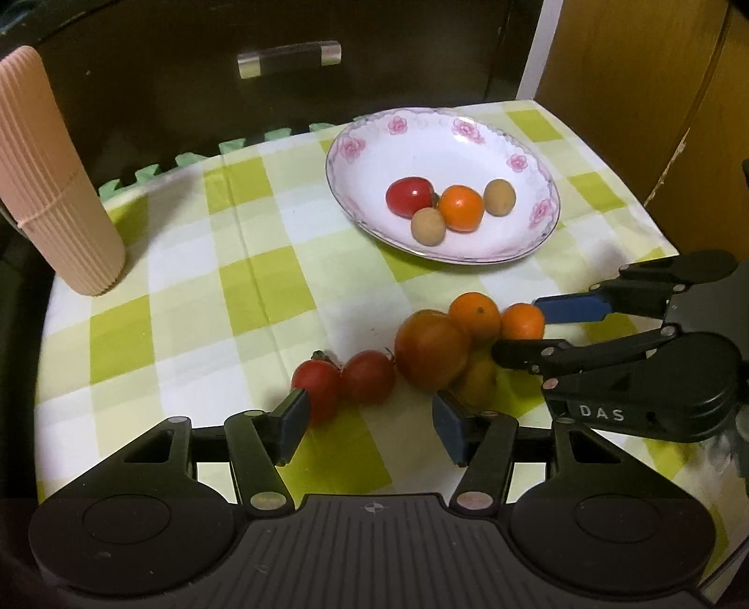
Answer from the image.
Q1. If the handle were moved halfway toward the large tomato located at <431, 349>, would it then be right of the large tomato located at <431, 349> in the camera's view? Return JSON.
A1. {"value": "no"}

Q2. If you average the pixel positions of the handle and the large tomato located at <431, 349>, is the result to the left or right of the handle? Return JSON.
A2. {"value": "right"}

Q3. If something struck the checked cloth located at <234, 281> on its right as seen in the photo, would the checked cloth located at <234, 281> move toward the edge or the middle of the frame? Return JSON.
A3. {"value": "the edge"}

